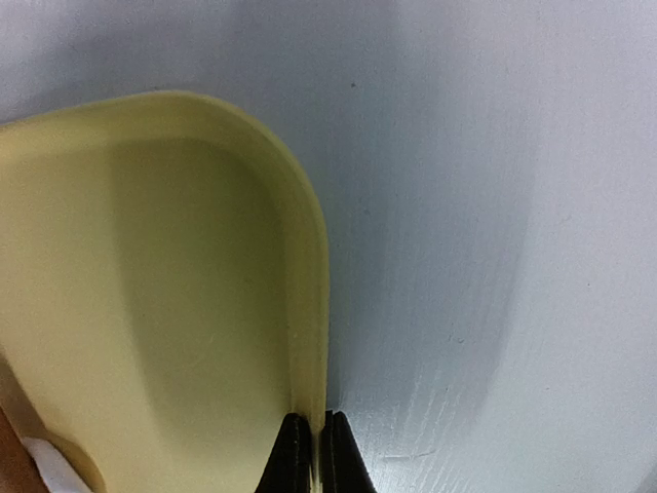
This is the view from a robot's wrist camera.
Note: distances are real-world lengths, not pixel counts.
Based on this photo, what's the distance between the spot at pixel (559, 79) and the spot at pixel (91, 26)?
0.123 m
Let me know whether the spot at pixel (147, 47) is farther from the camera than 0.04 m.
yes
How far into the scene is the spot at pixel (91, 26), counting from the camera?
0.066 m
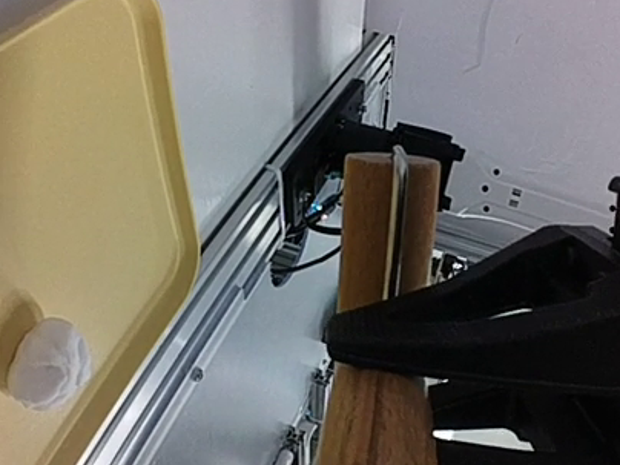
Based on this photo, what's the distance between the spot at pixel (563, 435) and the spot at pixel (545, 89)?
0.560 m
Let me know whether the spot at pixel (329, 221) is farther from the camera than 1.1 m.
no
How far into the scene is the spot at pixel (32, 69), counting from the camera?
0.189 m
